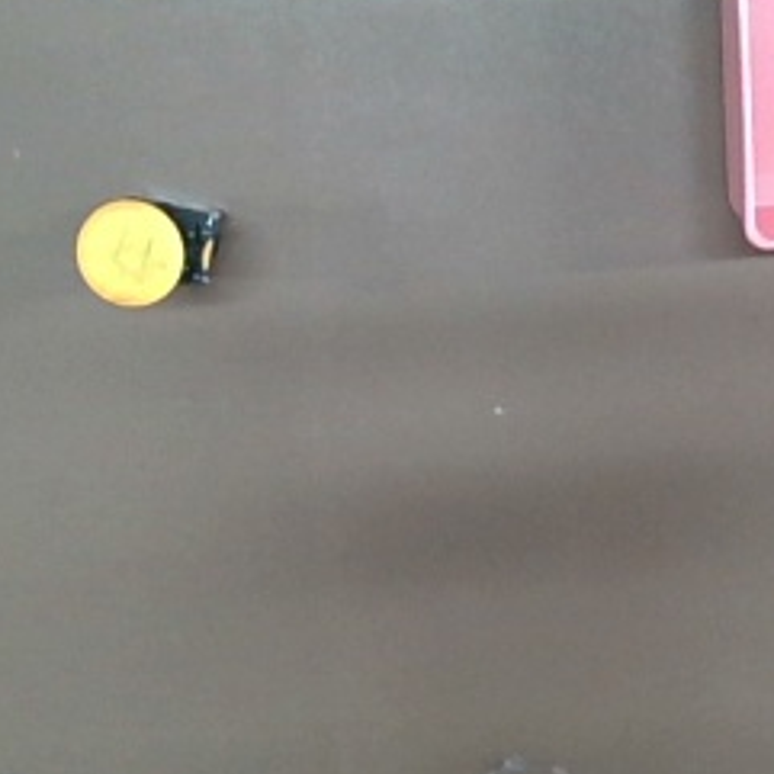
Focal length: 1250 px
1. Give your best guess for how wide the yellow button is. [cm]
3.8 cm.
2. Looking at this photo, what's the depth of the yellow button? [cm]
45.1 cm.
